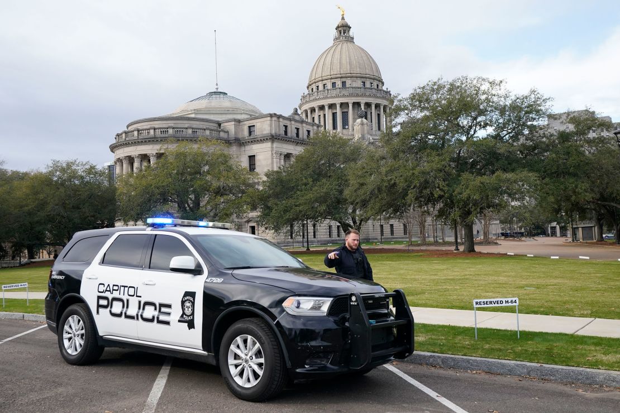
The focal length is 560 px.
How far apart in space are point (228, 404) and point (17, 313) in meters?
10.8

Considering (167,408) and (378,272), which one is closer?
(167,408)

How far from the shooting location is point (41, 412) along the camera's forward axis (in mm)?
6039

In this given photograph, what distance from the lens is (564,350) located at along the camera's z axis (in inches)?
327

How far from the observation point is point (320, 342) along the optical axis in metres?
6.07

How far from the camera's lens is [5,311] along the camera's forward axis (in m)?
15.3

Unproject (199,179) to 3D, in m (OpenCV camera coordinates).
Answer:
(-10.20, -2.45, 52.16)

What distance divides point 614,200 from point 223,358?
5974 cm

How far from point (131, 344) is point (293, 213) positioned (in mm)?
42685

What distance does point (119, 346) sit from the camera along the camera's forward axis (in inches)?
310

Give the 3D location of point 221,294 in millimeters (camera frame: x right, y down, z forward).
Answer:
(-1048, 1048, 6680)

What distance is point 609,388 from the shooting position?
22.8ft

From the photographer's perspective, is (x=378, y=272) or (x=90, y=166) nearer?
(x=378, y=272)

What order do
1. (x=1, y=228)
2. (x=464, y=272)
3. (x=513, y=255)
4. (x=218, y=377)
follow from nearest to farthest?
(x=218, y=377)
(x=464, y=272)
(x=513, y=255)
(x=1, y=228)

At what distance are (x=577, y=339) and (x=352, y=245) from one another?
390 centimetres

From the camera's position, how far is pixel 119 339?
779cm

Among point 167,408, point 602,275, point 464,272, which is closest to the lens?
point 167,408

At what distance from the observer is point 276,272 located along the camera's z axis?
7.03 m

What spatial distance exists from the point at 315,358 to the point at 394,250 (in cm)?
4448

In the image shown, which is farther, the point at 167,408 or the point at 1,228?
the point at 1,228

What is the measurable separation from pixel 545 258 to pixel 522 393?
28.0m

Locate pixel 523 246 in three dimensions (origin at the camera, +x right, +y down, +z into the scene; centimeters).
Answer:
(2141, 407, 5669)

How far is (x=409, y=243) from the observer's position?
201 feet
